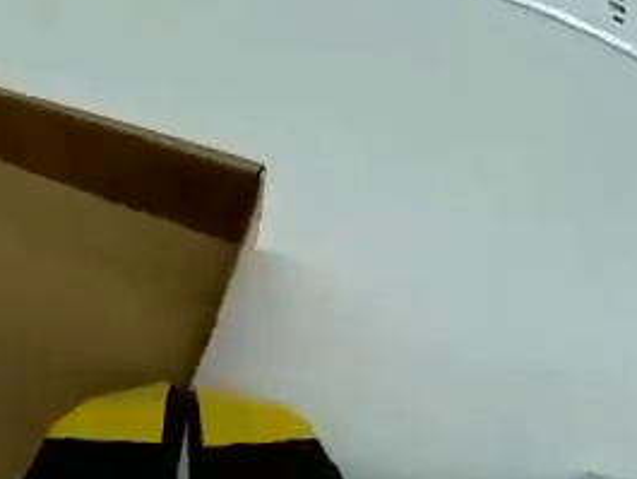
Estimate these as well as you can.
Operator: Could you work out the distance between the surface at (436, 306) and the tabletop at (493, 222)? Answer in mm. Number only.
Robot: 46
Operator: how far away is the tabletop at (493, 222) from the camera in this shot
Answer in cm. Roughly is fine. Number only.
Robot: 22
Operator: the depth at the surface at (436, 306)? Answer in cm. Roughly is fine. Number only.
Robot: 22
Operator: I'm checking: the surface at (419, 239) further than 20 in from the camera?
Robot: no
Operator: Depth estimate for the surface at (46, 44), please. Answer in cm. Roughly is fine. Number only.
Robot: 23
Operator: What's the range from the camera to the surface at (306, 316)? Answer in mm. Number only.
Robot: 212
